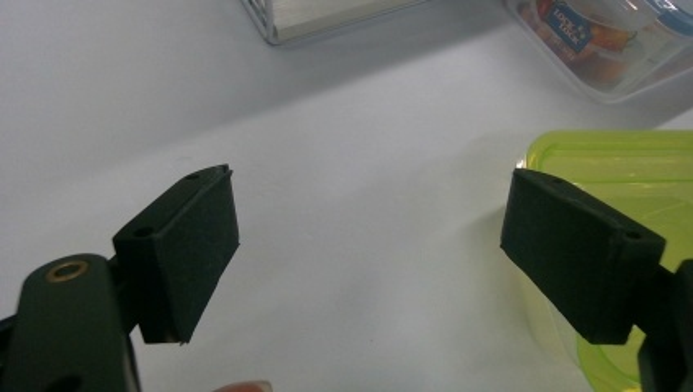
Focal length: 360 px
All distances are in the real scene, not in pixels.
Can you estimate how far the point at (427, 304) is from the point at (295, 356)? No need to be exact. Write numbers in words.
three inches
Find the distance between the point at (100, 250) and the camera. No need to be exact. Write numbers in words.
seven inches
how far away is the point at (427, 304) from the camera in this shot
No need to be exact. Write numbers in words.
seven inches
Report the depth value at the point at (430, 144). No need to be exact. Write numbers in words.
eight inches
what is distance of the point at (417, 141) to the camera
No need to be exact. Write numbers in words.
eight inches
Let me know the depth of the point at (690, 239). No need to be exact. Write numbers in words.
eight inches
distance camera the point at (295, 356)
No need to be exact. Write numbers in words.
six inches
